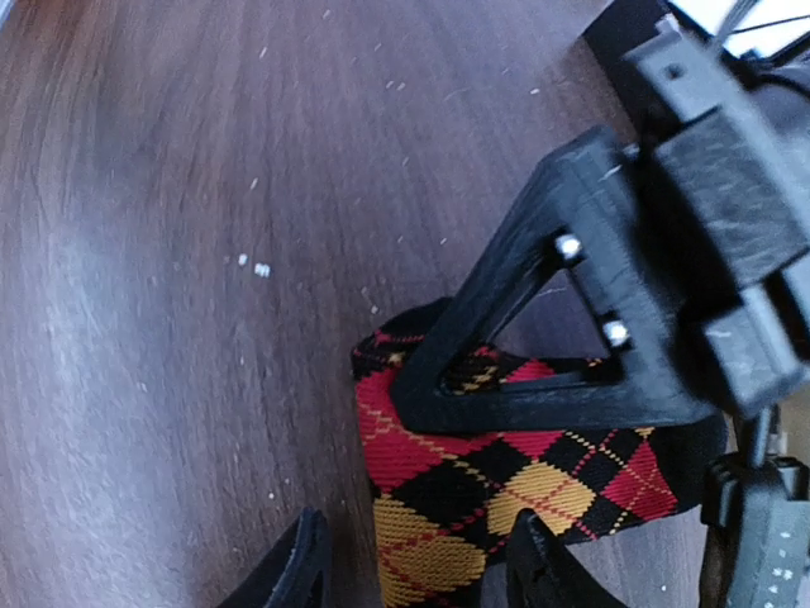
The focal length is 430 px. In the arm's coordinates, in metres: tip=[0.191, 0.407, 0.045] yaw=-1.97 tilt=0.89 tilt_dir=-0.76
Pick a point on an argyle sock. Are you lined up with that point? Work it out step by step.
Argyle sock: at (451, 494)
Spot straight below the gripper: (404, 527)
Offset right in the image: about 0.012 m
Offset up in the image: about 0.008 m
Image right, in the arm's axes = (cos(yaw), sin(yaw)) = (cos(-1.97), sin(-1.97)) = (-0.389, -0.921)
Image up, in the arm's axes = (-sin(yaw), cos(yaw)) = (0.921, -0.389)
Move = offset right * image right + offset up * image up = 0.012 * (-0.389, -0.921) + 0.008 * (0.921, -0.389) = (0.003, -0.014) m
New position = tip + move = (0.191, 0.407) + (0.003, -0.014) = (0.194, 0.393) m
Distance to move = sqrt(0.003^2 + (-0.014)^2) = 0.014 m
Lined up (within 0.02 m)? 0.014 < 0.02, so yes
